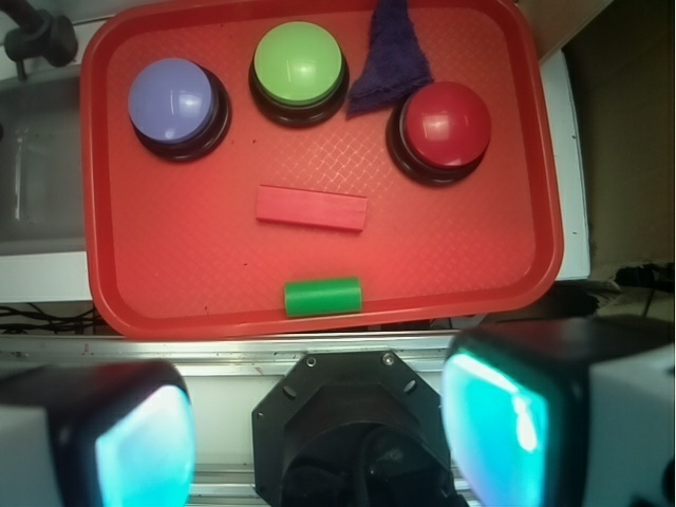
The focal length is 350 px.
<question>Checking: how far is pixel <237, 194> from my camera right now?
(a) 31 cm
(b) 44 cm
(c) 21 cm</question>
<answer>(a) 31 cm</answer>
<question>Estimate, in the real 3D scene, the distance from pixel <380, 302> to pixel <32, 359>.
(a) 53 cm
(b) 32 cm</question>
<answer>(b) 32 cm</answer>
<question>What depth would a depth sensor at the camera report for pixel <365, 141>?
(a) 49 cm
(b) 77 cm
(c) 31 cm
(d) 20 cm</question>
<answer>(c) 31 cm</answer>
<question>How much distance separates the camera from pixel <258, 60>?
(a) 15 cm
(b) 94 cm
(c) 27 cm
(d) 51 cm</question>
<answer>(c) 27 cm</answer>
<question>What's the depth of pixel <175, 204> in this frame?
(a) 30 cm
(b) 70 cm
(c) 105 cm
(d) 46 cm</question>
<answer>(a) 30 cm</answer>
<question>Can you tell how far pixel <380, 302> is from the camera?
(a) 110 cm
(b) 30 cm
(c) 58 cm
(d) 208 cm</question>
<answer>(b) 30 cm</answer>
